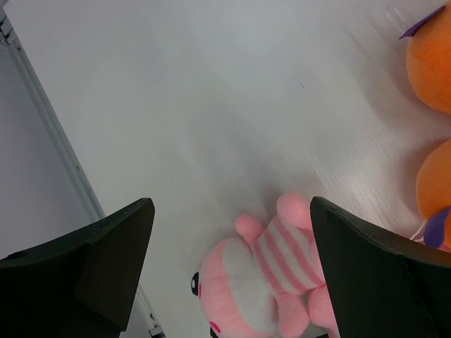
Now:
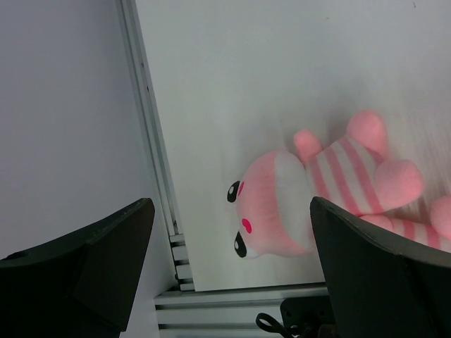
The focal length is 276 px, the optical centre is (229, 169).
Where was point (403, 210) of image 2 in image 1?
hidden
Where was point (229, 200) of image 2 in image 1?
[194, 293]
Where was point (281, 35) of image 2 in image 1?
[199, 125]
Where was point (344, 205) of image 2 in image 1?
[294, 288]
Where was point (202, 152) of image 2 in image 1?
[157, 245]
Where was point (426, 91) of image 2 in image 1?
[334, 155]
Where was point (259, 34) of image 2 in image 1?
[179, 127]
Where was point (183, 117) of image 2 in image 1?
hidden
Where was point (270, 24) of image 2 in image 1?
[186, 117]
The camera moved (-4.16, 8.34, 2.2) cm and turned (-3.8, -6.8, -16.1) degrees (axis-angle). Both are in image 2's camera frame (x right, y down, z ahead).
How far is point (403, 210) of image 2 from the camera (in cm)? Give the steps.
Same point in image 1: hidden, so can't triangulate
Depth ≈ 27.7 cm
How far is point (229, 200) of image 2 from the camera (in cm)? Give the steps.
Same point in image 1: (194, 293)
Lens distortion: small
Corrected for the turn = (194, 293) rotated by (3.8, 6.8, 16.1) degrees = (198, 261)
Disparity in y = 261 − 200 = 61 px
Pixels from centre = 261 − 169 = 92 px
Depth = (focal length × move down − pixels from centre × move ahead) ÷ disparity = (276 × 8.34 − 92 × 2.2) ÷ 61 = (2301.84 − 202.4) ÷ 61 = 2099.44 ÷ 61 = 34.4 cm
